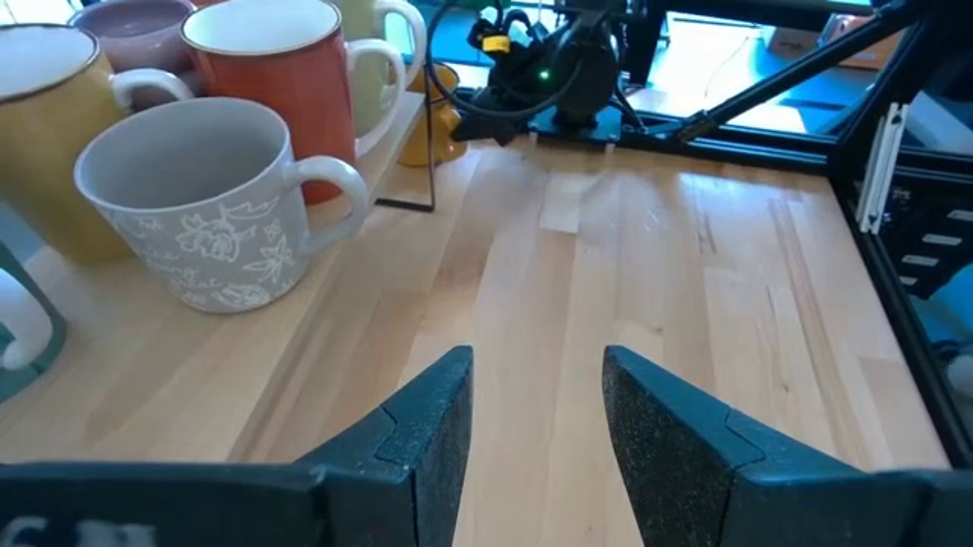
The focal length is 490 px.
Right or left: which direction should I push the red-orange mug @ (275, 60) to close its gap with the photo's centre line?
Right
If tape were laid horizontally from the left edge of the picture, which would it reach only using more tape, the red-orange mug @ (275, 60) or the teal-sided mug @ (32, 321)?
The red-orange mug
Pushing it toward the image centre, which direction does the teal-sided mug @ (32, 321) go: left or right?
Right
